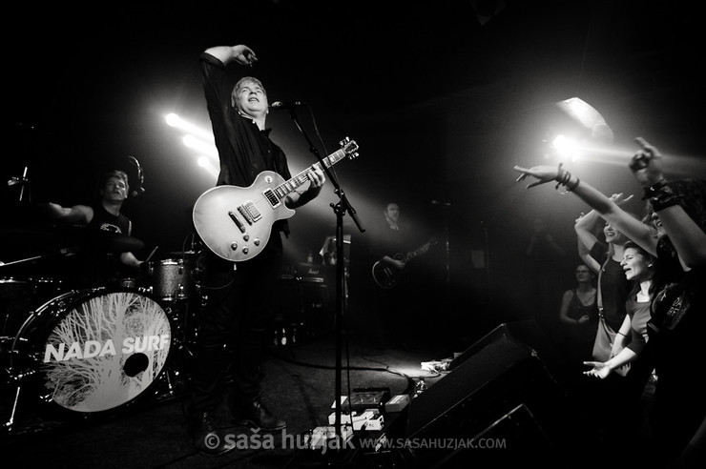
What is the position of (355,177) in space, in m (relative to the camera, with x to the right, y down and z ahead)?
(0.05, -1.24, 7.66)

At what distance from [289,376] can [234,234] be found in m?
2.18

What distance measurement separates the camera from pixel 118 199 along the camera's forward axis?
144 inches

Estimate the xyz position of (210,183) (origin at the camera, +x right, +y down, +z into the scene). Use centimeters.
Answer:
(-245, -88, 605)

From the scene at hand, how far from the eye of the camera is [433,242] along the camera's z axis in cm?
646

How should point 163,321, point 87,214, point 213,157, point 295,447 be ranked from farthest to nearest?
1. point 213,157
2. point 87,214
3. point 163,321
4. point 295,447

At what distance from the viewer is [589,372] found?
2.04 m

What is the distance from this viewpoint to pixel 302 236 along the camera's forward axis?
25.2 ft

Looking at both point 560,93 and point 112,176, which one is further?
point 560,93

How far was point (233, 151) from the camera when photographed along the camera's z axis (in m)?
2.29

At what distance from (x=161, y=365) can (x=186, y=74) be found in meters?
3.72

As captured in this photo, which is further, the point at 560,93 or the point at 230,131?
the point at 560,93

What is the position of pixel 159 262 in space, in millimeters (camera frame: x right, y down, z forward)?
(-1744, 254, 3176)

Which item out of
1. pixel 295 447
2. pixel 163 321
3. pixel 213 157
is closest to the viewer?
pixel 295 447

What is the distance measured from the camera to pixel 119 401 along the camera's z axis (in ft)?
8.08

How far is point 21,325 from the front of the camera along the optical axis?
2.45 meters

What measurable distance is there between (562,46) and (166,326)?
20.9ft

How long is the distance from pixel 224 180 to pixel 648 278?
3.02 metres

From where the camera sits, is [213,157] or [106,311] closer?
[106,311]

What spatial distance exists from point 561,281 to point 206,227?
19.0ft

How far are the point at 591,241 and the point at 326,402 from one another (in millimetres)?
3233

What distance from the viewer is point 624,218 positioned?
166cm

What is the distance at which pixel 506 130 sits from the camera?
669cm
